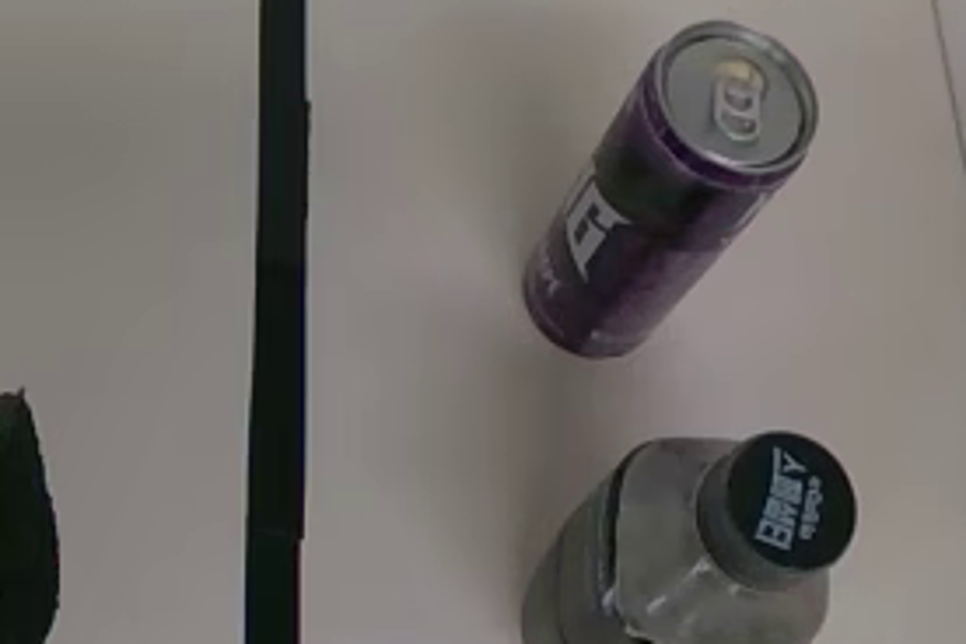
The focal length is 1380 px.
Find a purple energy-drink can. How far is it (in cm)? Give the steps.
Location: (715, 124)
Endpoints: (602, 138), (725, 242)
Span in pixels = sqrt((725 - 602)**2 + (242 - 138)**2) = 161 px
Physical span ~ 5.2 cm
Depth = focal length * physical span / span in pixels = 1380 * 5.2 / 161 = 44.6 cm
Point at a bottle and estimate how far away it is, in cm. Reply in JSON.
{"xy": [684, 579], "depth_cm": 37.8}
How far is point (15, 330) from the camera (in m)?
0.477
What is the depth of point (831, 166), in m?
0.621
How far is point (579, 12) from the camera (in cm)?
60.9
